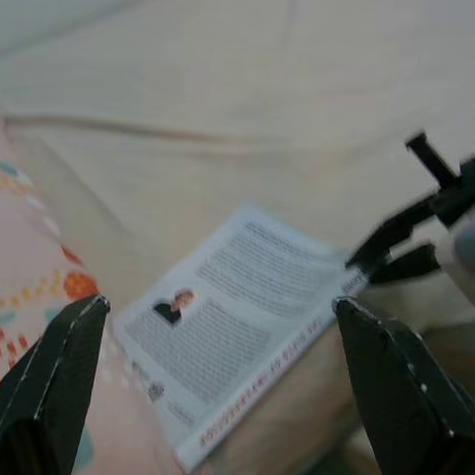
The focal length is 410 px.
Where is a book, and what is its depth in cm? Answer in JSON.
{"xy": [244, 317], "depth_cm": 31.7}
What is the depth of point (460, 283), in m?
0.17
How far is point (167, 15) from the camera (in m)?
0.82
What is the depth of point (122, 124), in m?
0.54
